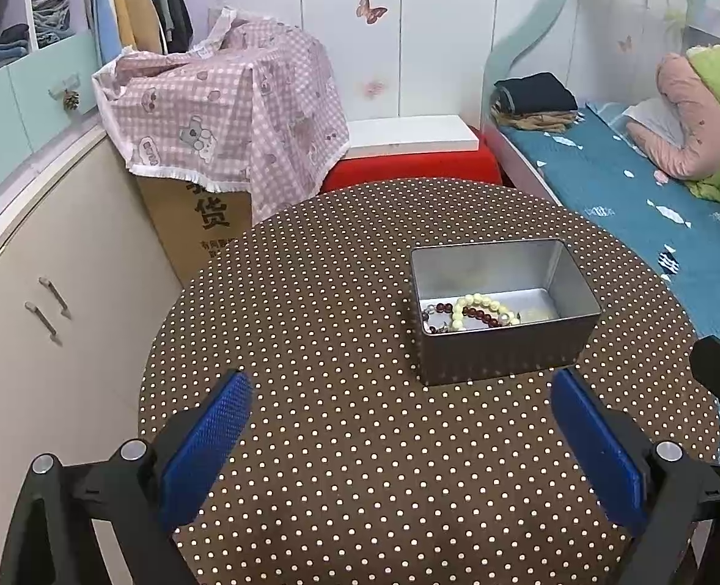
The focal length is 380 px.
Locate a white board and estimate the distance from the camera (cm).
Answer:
(411,134), 140.0 cm

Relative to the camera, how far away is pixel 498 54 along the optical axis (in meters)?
1.314

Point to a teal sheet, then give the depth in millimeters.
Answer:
(677, 224), 844 millimeters

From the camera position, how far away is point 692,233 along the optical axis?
810 mm

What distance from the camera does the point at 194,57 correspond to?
100.2cm

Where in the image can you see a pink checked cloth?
(231, 113)

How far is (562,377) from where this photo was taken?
0.325 feet

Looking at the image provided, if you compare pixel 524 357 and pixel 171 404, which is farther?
pixel 171 404

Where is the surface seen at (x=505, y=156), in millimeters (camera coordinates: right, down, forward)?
(574, -542, 1365)

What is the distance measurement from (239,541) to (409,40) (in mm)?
1660

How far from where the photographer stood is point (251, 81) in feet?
2.466

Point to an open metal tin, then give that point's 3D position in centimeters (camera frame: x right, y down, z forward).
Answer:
(500,353), at (10.5, 4.7, 27.0)

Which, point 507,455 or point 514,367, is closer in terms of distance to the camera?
point 507,455

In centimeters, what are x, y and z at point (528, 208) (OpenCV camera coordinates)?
(22.3, -11.2, 46.0)

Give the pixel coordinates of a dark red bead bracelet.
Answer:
(478,313)

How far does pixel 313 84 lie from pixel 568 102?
1010 millimetres

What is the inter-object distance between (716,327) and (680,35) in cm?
171.3

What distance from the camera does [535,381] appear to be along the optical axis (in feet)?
0.949

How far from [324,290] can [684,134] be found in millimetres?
1469

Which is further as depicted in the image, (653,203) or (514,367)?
(653,203)

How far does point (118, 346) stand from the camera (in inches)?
33.48

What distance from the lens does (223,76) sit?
0.741 m

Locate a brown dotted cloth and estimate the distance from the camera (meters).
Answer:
(371, 475), 0.254 meters
